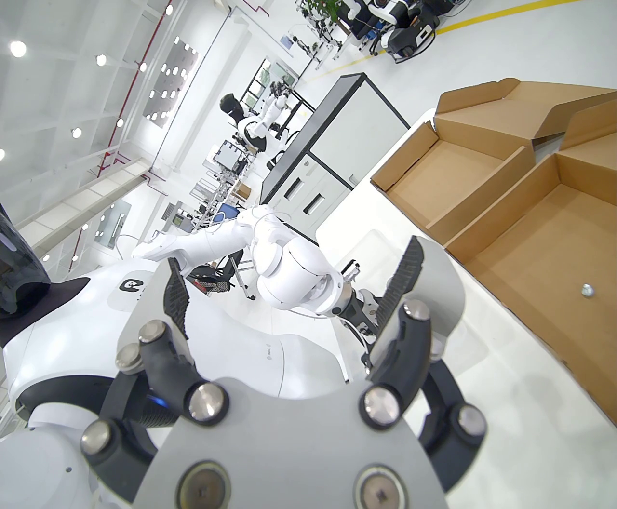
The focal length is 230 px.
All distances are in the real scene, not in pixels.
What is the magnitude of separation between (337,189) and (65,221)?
5640 mm

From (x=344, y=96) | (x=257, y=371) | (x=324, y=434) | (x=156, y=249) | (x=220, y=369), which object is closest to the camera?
(x=324, y=434)

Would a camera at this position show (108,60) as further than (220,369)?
Yes

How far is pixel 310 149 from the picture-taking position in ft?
3.221

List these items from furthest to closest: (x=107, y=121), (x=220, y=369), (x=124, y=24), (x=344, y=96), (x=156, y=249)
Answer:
(x=107, y=121) → (x=124, y=24) → (x=344, y=96) → (x=156, y=249) → (x=220, y=369)

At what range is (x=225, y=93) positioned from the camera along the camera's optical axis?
5.212 meters

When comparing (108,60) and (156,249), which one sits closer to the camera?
(156,249)

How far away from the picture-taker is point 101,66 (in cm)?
425.2

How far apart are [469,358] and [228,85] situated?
6.423 meters

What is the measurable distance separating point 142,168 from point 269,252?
703.5cm

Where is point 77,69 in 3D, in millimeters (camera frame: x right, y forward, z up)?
(-3946, 3865, 3246)

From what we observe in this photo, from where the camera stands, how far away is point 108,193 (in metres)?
5.094

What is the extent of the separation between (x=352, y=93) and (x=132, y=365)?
3.536 feet

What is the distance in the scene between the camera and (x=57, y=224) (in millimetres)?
4207

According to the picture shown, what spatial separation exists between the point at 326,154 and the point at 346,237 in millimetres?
440

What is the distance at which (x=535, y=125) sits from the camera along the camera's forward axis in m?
0.385

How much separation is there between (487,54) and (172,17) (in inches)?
238.54

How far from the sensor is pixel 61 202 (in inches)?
179.65

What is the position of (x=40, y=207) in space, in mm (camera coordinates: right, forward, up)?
(-5075, 4365, 814)

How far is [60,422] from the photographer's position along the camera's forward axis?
0.252 meters

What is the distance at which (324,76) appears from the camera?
14.488 ft

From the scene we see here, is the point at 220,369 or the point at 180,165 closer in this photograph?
the point at 220,369

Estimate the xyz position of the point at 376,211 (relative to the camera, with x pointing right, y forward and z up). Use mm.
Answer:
(246, 712, 112)
